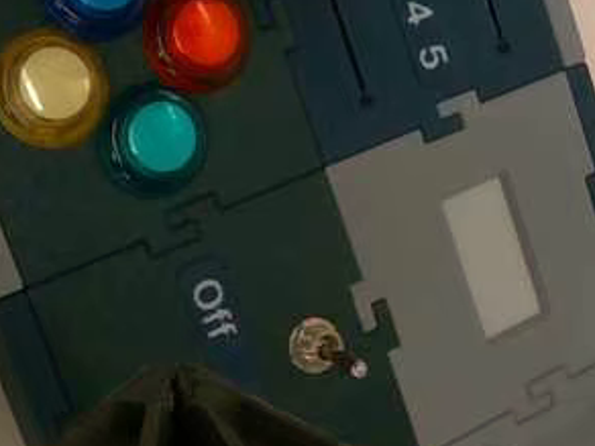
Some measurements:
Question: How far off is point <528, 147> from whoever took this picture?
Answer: 31.4 cm

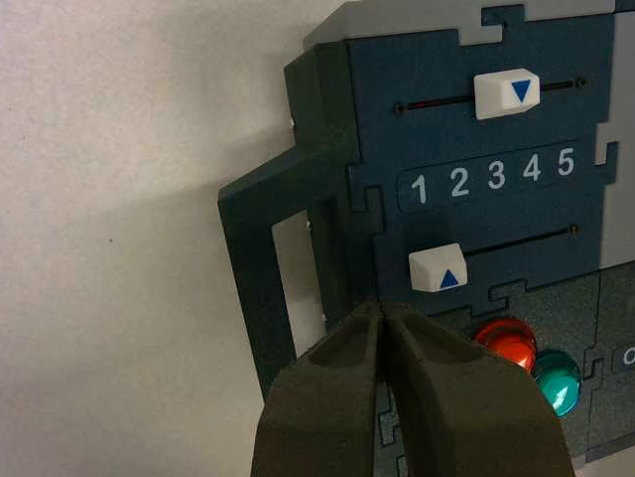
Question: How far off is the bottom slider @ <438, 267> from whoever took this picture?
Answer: 14.1 cm

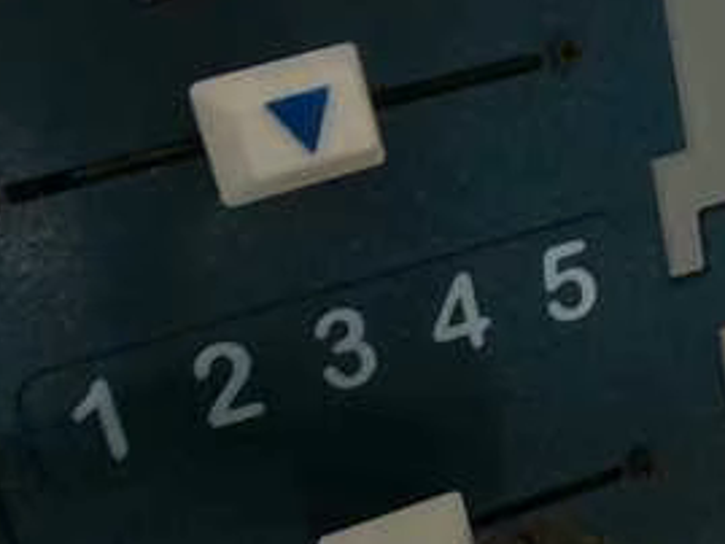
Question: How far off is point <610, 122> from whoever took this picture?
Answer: 14.8 cm

